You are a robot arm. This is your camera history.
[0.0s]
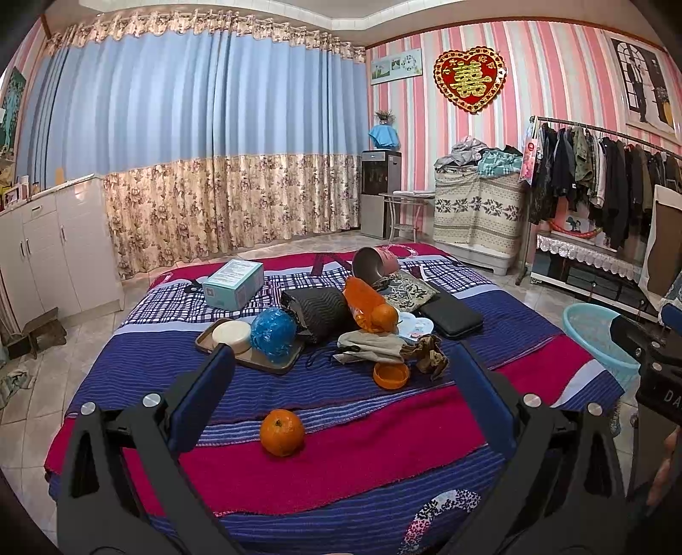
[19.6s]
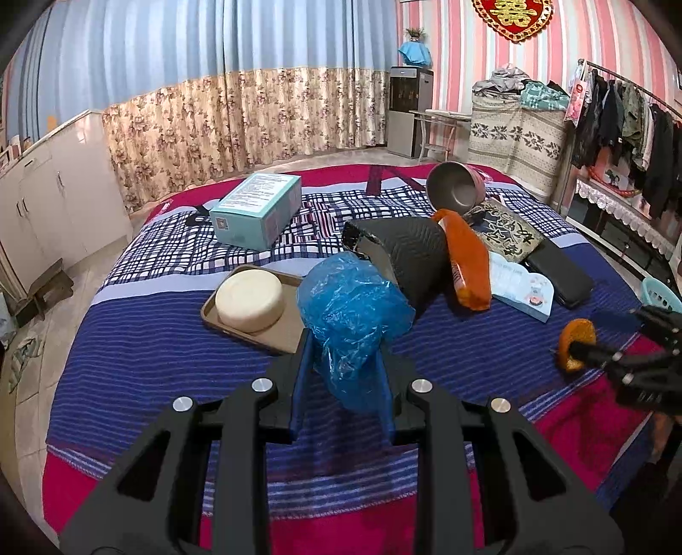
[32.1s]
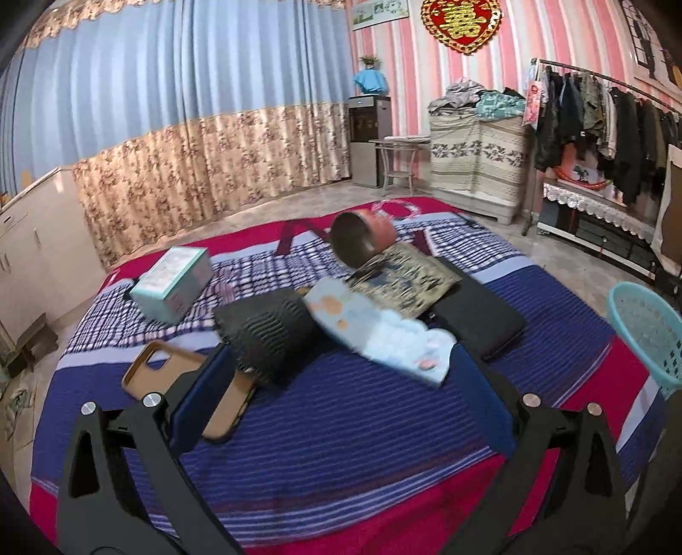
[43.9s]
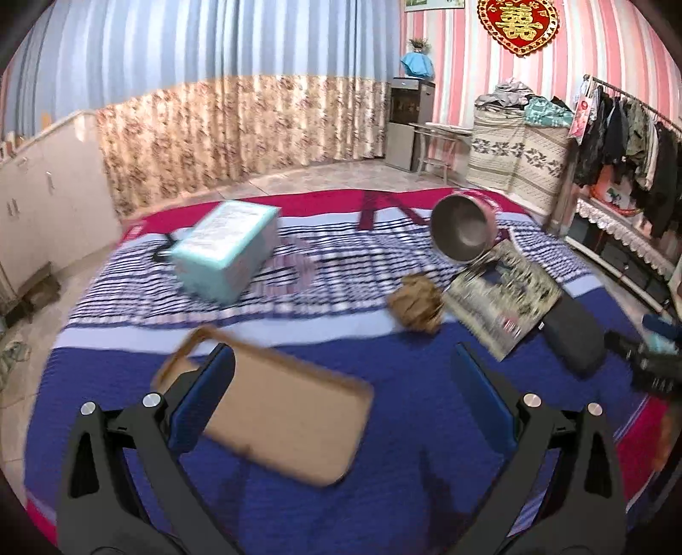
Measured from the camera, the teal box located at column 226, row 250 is 21.2 cm away.
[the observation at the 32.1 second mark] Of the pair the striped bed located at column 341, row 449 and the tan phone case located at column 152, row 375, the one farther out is the tan phone case.
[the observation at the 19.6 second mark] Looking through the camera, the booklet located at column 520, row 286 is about 21.5 cm away.
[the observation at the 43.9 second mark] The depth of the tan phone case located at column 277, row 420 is 14.5 cm.
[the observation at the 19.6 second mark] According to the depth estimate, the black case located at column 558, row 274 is 22.2 cm from the camera.
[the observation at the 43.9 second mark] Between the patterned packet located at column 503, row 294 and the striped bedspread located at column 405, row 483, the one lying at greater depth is the patterned packet.
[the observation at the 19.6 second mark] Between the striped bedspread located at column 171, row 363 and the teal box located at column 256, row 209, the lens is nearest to the striped bedspread.
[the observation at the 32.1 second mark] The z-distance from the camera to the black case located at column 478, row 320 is 23.0 cm.
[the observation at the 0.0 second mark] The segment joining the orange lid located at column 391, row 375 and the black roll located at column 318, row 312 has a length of 12.1 cm.
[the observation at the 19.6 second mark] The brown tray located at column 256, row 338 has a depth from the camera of 18.6 cm.
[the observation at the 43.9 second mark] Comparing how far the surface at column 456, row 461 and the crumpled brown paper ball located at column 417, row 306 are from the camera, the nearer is the surface at column 456, row 461.
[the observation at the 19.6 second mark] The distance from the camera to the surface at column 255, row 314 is 19.1 cm.
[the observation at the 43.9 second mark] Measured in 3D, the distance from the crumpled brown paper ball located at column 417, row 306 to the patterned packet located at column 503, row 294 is 9.7 cm.
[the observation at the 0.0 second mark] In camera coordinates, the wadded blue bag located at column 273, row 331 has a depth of 29.2 cm.
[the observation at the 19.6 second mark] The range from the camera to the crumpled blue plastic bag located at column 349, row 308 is 10.9 cm.
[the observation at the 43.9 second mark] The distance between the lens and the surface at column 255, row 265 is 25.0 cm.
